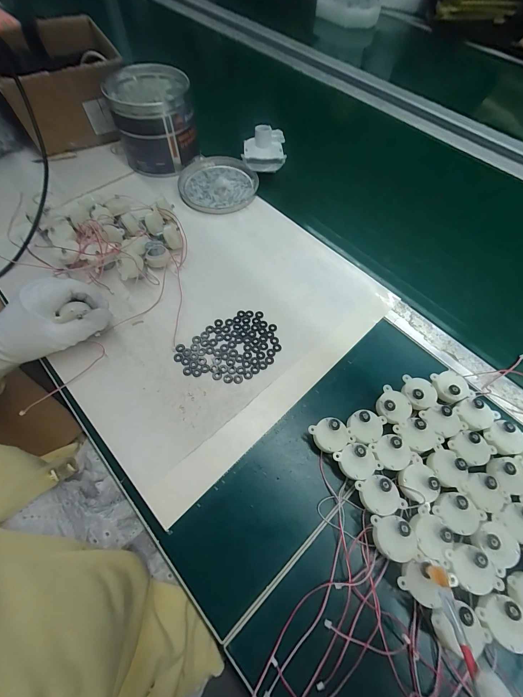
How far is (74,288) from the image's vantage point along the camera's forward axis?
0.301m

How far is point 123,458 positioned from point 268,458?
5.70 inches

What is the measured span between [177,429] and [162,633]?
8.81 inches

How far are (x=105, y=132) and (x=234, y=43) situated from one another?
2.139 ft

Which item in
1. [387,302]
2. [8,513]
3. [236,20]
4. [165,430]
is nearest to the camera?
[8,513]

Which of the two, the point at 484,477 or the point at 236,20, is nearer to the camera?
the point at 484,477

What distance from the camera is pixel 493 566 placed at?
0.229 m

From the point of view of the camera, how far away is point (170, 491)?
10.64 inches

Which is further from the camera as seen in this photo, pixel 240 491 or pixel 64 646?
pixel 240 491

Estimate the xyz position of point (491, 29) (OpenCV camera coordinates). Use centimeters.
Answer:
(63.4, -88.1, 77.6)

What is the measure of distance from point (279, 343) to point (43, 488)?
0.270 metres

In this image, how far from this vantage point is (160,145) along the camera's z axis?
43.7cm

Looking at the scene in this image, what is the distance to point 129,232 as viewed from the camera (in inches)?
15.49

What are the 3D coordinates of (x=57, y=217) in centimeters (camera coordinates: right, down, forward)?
(-28.3, -18.2, 39.0)

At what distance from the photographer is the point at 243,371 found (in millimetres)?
326

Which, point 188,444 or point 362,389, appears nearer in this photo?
point 188,444

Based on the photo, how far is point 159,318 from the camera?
35.5 centimetres

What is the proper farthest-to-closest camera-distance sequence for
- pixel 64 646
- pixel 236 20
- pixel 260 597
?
pixel 236 20 > pixel 260 597 > pixel 64 646

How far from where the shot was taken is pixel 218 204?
1.488ft

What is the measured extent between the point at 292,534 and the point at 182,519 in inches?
4.00

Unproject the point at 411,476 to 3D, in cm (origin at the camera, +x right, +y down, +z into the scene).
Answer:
(13.7, 11.7, 25.8)

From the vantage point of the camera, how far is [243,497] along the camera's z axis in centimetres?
27.1

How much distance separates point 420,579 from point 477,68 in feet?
4.087
